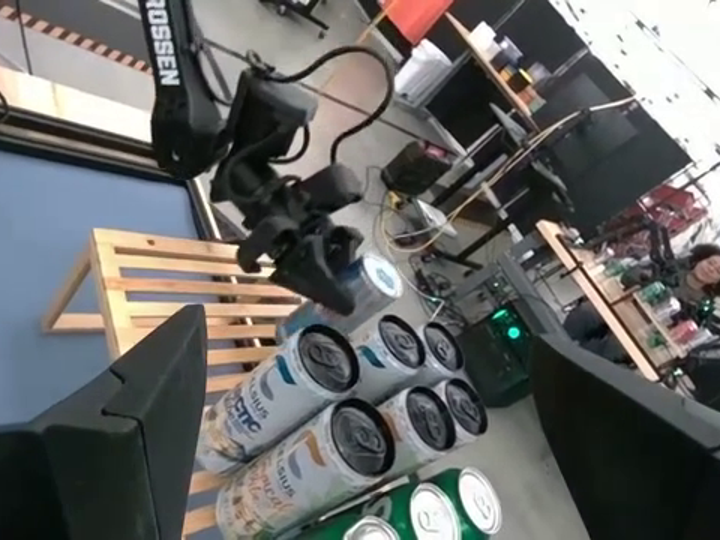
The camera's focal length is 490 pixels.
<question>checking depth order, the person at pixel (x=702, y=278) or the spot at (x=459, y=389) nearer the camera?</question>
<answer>The spot at (x=459, y=389)</answer>
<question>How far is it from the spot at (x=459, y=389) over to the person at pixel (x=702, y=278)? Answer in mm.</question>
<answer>About 3013 millimetres</answer>
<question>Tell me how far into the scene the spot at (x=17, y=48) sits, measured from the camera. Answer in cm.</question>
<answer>About 178.2 centimetres</answer>
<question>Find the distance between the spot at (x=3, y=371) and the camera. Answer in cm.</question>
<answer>About 48.0 centimetres</answer>
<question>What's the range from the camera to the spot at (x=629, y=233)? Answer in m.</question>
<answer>About 3.139 metres</answer>
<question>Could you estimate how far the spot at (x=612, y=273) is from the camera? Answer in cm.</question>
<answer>About 284.2 centimetres</answer>
